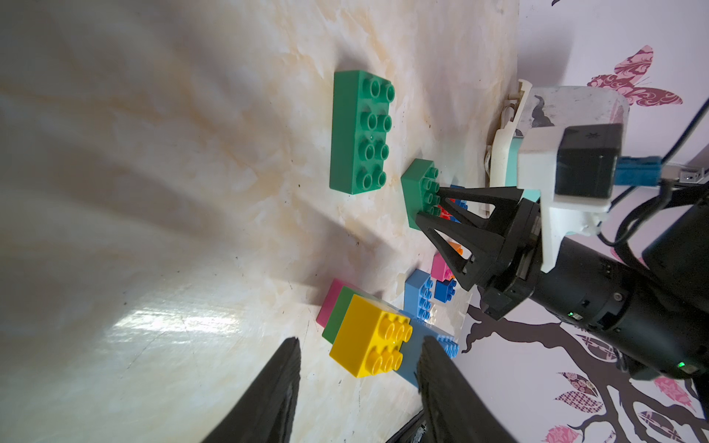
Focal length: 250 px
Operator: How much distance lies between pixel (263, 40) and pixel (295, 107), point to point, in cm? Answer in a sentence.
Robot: Pixel (263, 40) and pixel (295, 107) are 2.8 cm apart.
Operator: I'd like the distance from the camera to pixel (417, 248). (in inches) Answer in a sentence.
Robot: In camera coordinates, pixel (417, 248) has a depth of 11.7 in.
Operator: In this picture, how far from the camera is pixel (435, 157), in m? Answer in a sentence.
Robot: From the viewpoint of this photo, pixel (435, 157) is 0.280 m away.
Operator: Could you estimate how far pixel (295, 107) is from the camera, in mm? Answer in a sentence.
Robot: Pixel (295, 107) has a depth from the camera of 121 mm.
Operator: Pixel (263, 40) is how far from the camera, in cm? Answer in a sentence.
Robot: In this image, the depth of pixel (263, 40) is roughly 10.3 cm.
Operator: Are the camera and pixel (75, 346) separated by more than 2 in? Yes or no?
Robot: Yes
